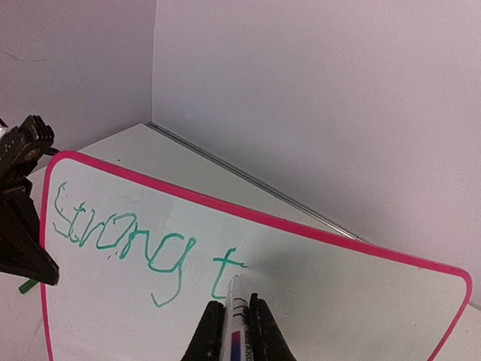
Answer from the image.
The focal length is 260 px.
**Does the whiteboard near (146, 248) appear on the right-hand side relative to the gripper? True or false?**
false

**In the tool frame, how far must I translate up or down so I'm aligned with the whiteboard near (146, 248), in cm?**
down: 2.9

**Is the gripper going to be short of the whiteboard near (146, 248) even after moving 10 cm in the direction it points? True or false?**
false

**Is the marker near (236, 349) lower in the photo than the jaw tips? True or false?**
true

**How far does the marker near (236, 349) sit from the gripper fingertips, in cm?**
3.3

